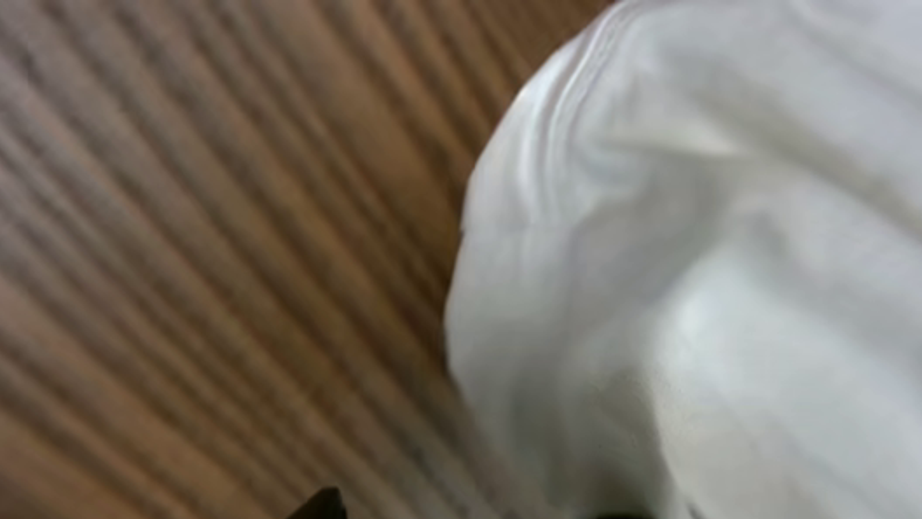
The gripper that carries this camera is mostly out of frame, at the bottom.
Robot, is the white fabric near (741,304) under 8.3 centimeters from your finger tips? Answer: Yes.
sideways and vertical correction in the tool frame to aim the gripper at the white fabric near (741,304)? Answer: Right by 5.3 centimeters, up by 2.6 centimeters.
